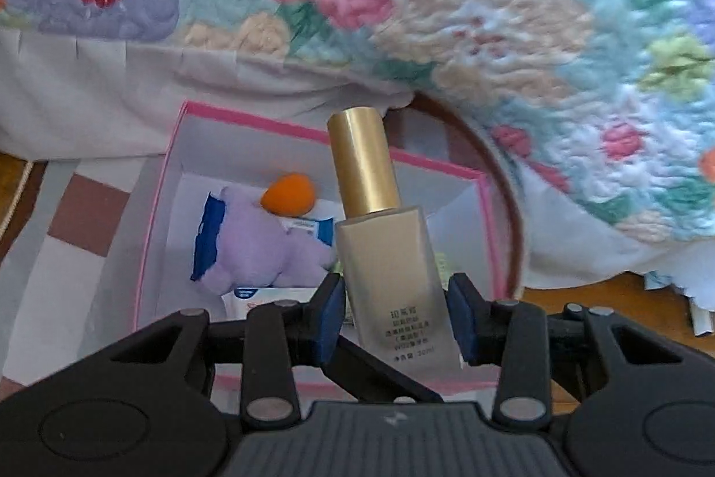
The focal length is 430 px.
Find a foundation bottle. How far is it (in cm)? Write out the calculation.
Location: (386, 275)
Edges: (338, 257), (427, 233)
Span in pixels = √((427 - 338)² + (257 - 233)²) = 92 px
True span ≈ 3.1 cm
Depth = focal length × true span / span in pixels = 430 × 3.1 / 92 = 14.5 cm
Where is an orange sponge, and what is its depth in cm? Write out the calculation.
Location: (288, 193)
Edges: (275, 182), (306, 213)
Span in pixels = √((306 - 275)² + (213 - 182)²) = 44 px
True span ≈ 4.0 cm
Depth = focal length × true span / span in pixels = 430 × 4.0 / 44 = 39.1 cm
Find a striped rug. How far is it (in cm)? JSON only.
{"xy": [72, 243], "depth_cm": 29.6}
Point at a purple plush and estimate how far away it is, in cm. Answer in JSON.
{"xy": [262, 243], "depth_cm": 33.3}
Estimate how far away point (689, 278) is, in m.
0.559
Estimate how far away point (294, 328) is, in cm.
9.9
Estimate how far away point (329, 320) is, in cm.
11.1
